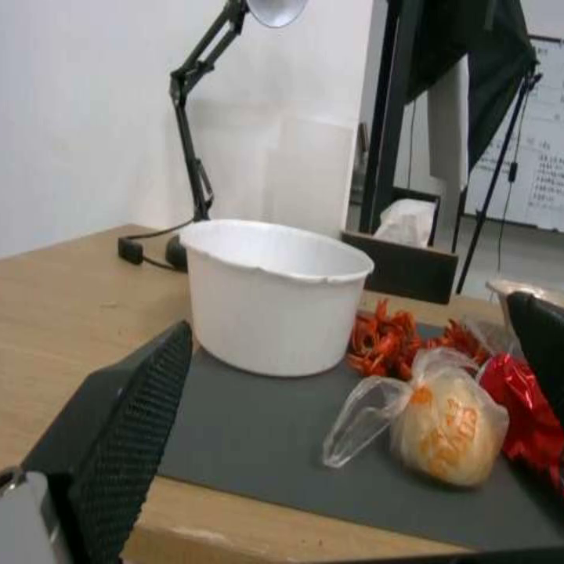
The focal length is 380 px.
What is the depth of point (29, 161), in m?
0.851
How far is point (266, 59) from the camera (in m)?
0.782
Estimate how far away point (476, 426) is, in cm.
27.8
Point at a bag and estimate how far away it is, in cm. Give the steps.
Position in the image: (447, 424)
Edges: (346, 401), (508, 425)
Apparent size = √((508 − 346)² + (425 − 401)²) = 164 px
Physical size ≈ 12.4 cm
Distance from the camera = focal length × physical size / apparent size = 380 × 12.4 / 164 = 28.7 cm
